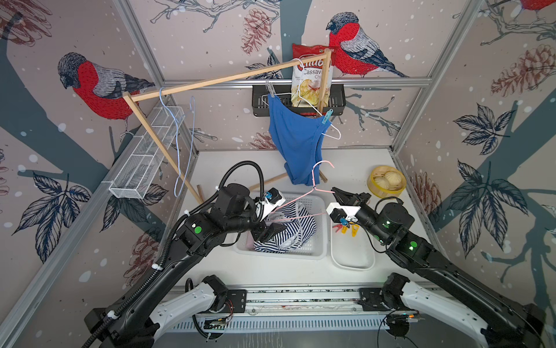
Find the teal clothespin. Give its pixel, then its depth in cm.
(327, 115), 70.8 cm
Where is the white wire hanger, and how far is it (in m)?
(298, 91), 0.915 m
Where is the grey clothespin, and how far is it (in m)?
(272, 92), 0.817 m
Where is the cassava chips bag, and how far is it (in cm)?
(307, 80), 87.1 cm
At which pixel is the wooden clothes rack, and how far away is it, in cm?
(129, 97), 53.0 cm
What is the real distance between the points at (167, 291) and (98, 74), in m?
0.675
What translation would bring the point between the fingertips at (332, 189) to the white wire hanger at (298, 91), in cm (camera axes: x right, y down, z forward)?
-9.1, -39.7, 24.8
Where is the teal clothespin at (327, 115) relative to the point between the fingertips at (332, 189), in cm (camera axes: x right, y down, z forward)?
-0.8, -24.3, 4.1
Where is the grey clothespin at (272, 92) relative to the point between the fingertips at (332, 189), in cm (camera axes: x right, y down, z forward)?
-19.8, -35.9, 15.0
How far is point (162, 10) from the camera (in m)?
0.756
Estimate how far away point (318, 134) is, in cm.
77.5
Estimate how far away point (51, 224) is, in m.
0.516
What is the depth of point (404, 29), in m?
0.815
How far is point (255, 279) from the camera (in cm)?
81.7
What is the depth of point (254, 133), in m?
1.214
